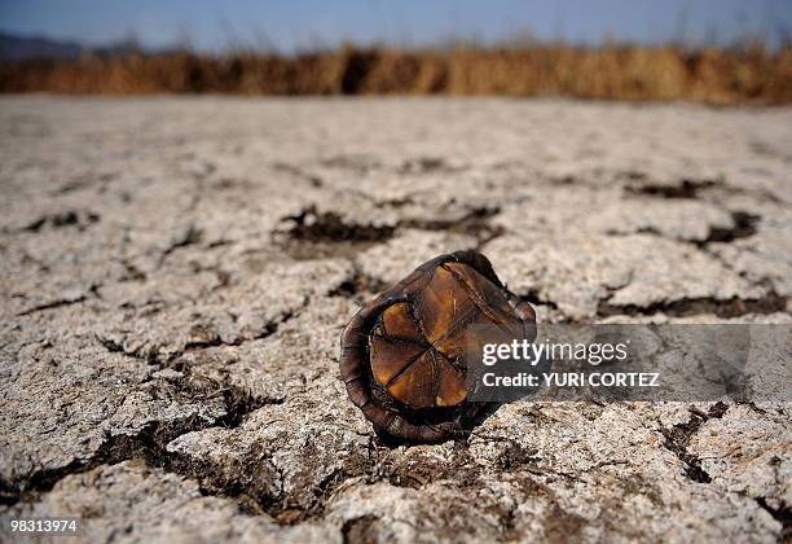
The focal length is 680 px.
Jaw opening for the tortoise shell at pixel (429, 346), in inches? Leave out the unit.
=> 3.5
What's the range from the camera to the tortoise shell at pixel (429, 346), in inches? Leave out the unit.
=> 15.9
